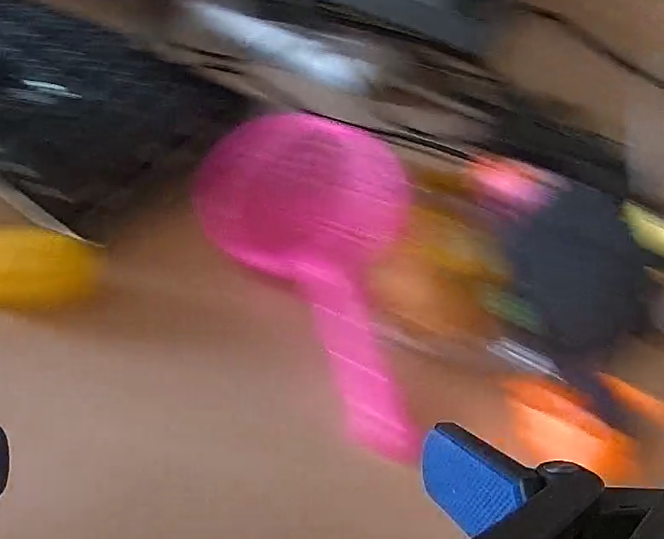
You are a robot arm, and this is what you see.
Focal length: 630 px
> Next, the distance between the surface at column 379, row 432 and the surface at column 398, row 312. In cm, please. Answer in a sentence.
The surface at column 379, row 432 and the surface at column 398, row 312 are 6.7 centimeters apart.
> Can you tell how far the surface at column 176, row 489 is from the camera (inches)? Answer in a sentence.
The distance between the lens and the surface at column 176, row 489 is 7.6 inches.
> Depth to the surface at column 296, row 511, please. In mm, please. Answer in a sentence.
The depth of the surface at column 296, row 511 is 197 millimeters.
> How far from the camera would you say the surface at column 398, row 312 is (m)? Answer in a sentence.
The z-distance from the camera to the surface at column 398, row 312 is 0.278 meters.
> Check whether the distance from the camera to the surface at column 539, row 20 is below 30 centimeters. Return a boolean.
False
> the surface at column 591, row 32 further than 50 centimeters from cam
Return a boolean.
False
